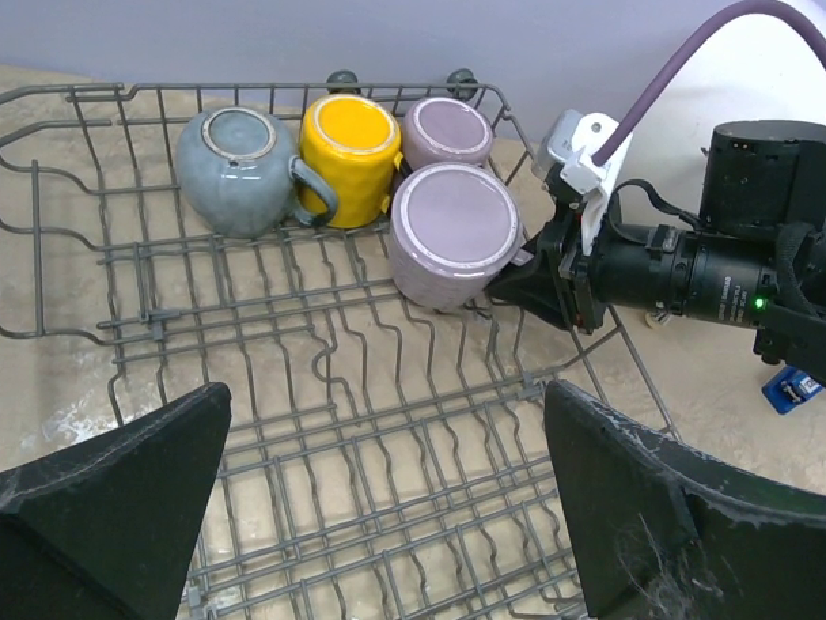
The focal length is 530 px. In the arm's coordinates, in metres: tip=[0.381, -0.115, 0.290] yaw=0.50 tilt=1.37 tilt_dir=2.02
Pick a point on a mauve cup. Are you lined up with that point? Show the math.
Mauve cup: at (455, 220)
Going straight down, the gripper lands at: (301, 527)
Offset right in the image ≈ 0.087 m
Offset up in the image ≈ 0.211 m
Image right, in the arm's axes = (cos(yaw), sin(yaw)) = (cos(0.50), sin(0.50)) = (0.878, 0.479)
Image up, in the arm's axes = (-sin(yaw), cos(yaw)) = (-0.479, 0.878)
Move = offset right × image right + offset up × image up = 0.087 × (0.878, 0.479) + 0.211 × (-0.479, 0.878) = (-0.025, 0.227) m
Target = tip + move = (0.381, -0.115) + (-0.025, 0.227) = (0.356, 0.112) m
Length of the move = √((-0.025)² + 0.227²) = 0.228 m
Lined up (within 0.02 m)? 0.228 ≥ 0.02, so no
